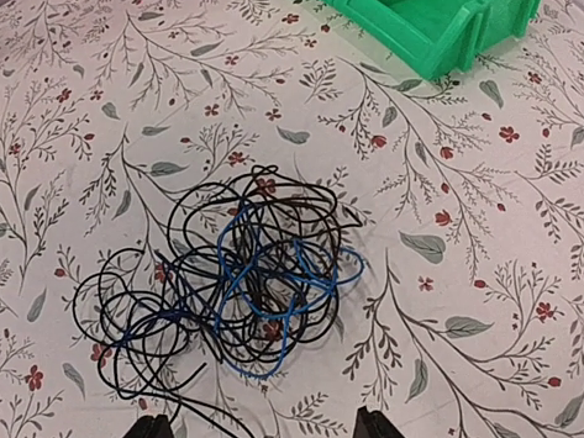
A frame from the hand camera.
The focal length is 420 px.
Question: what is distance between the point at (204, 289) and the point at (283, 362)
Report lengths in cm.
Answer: 7.3

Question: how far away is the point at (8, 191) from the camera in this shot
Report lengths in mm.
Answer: 337

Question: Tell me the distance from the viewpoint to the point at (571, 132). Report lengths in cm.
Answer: 30.1

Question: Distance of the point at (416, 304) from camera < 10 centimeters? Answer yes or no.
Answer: no

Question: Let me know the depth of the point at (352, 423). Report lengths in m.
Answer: 0.229

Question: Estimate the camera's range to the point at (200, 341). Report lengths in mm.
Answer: 261

